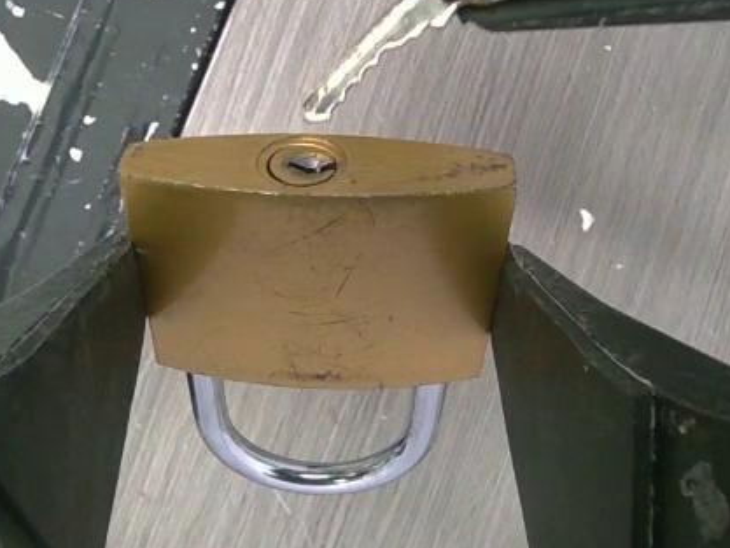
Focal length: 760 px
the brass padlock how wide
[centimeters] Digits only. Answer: 6.4
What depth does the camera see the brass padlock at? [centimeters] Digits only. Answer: 12.6
